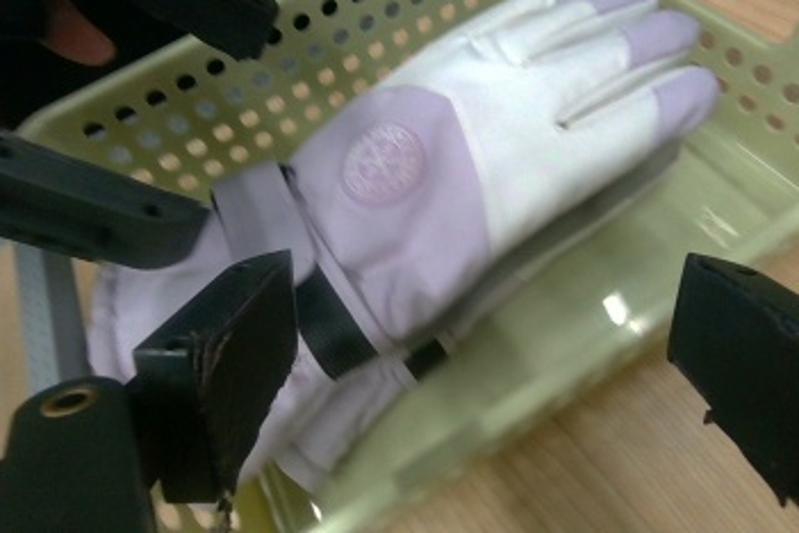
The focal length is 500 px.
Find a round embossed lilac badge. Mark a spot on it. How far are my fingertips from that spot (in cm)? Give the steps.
Where the fingertips would meet: at (473, 288), depth ≈ 11.2 cm
Round embossed lilac badge: at (383, 171), depth ≈ 16.9 cm
Ahead = object depth - fingertip depth = 16.9 - 11.2 = 5.7 cm
Right of the fingertips ≈ -2.6 cm
Down from the fingertips ≈ -3.6 cm
Distance = sqrt(ahead^2 + right^2 + down^2) = sqrt(5.7^2 + (-2.6)^2 + (-3.6)^2) = 7.2 cm
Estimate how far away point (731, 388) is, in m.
0.081
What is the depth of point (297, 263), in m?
0.160
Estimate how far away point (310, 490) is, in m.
0.187
